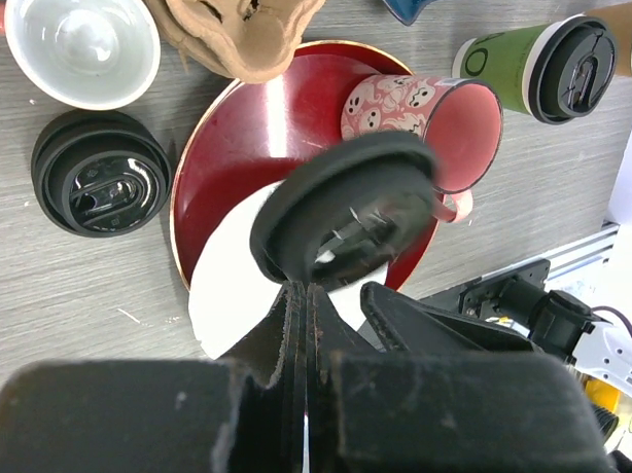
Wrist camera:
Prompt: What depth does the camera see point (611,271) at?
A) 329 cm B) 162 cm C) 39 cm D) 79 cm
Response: D

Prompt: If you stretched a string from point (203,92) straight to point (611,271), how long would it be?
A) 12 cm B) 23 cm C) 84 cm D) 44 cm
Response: C

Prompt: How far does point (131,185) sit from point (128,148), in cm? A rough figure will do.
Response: 3 cm

